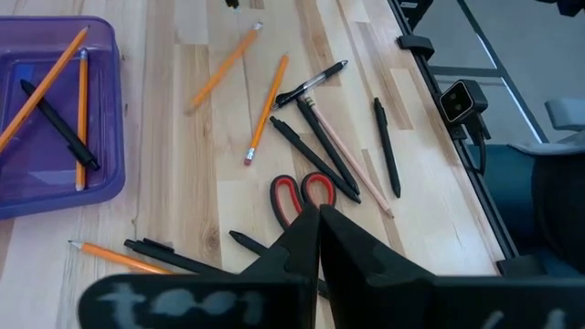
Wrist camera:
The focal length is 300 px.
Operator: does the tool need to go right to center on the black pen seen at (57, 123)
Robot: no
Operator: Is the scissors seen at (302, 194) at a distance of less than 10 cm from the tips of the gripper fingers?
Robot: no
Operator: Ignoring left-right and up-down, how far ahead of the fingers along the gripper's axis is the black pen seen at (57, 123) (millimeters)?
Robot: 193
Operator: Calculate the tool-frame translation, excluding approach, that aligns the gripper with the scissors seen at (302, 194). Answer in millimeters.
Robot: left by 3 / down by 82
